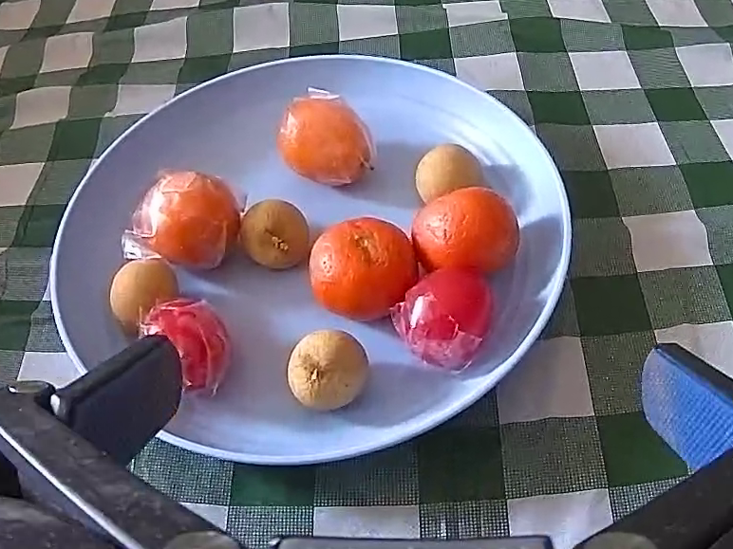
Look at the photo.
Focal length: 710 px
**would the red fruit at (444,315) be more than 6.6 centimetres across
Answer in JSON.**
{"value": false}

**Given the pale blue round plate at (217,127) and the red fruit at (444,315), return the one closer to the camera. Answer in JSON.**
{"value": "red fruit"}

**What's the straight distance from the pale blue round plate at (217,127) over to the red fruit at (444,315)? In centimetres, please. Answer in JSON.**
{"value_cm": 15.3}

